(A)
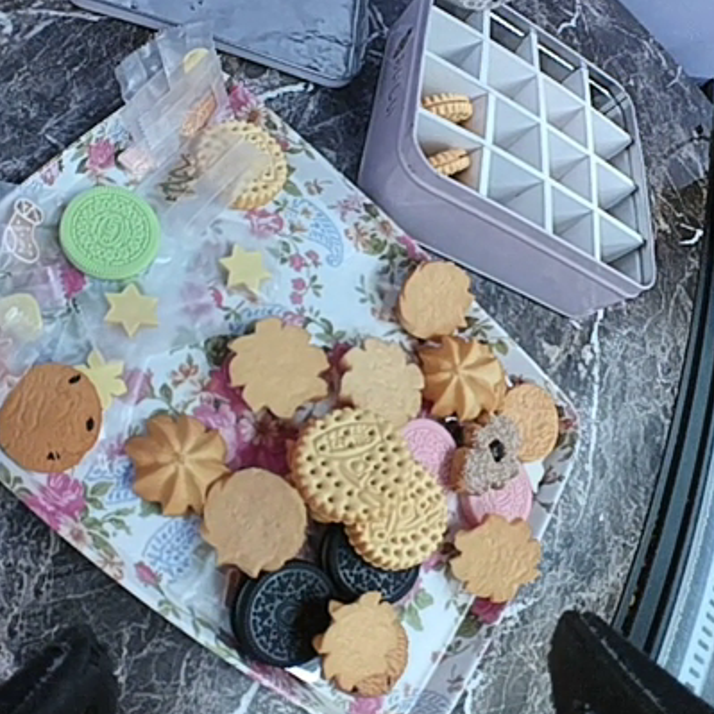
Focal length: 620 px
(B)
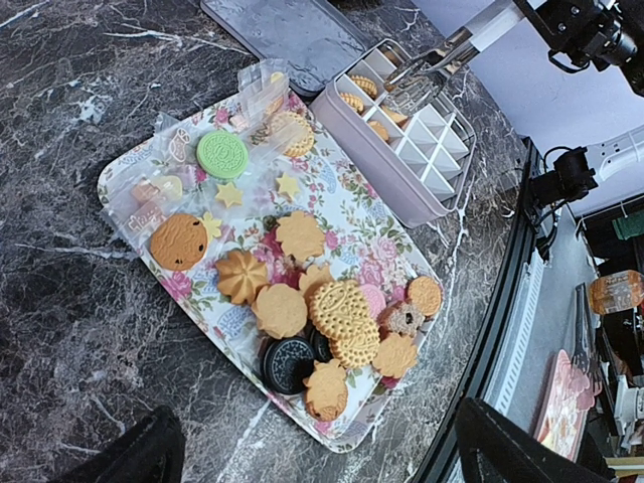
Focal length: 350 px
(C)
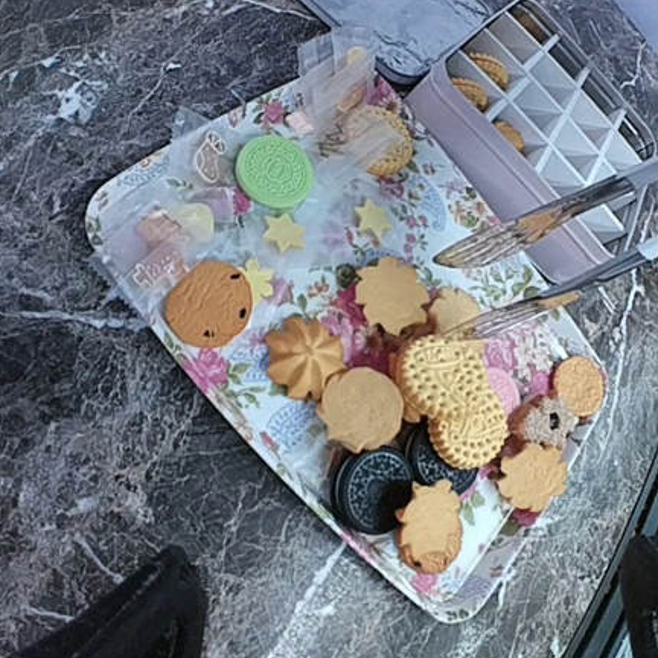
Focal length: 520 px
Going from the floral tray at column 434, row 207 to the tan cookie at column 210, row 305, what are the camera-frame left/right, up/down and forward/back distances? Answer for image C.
11.1 cm to the left; 6.2 cm down; 9.9 cm back
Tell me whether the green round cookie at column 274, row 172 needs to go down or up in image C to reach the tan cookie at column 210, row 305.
Down
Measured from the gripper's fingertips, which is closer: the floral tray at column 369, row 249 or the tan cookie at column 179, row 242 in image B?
The tan cookie
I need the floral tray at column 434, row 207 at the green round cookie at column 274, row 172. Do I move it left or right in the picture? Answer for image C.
Left
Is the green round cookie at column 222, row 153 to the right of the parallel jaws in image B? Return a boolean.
False
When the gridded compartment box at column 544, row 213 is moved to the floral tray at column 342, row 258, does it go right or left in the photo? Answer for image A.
Left
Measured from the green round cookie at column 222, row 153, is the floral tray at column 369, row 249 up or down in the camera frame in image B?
Down
